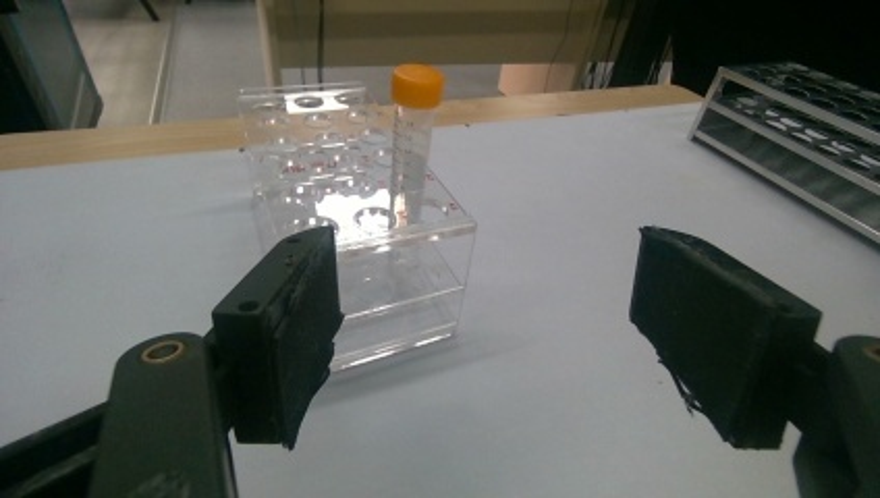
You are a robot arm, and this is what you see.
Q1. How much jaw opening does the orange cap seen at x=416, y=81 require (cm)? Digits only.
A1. 1.9

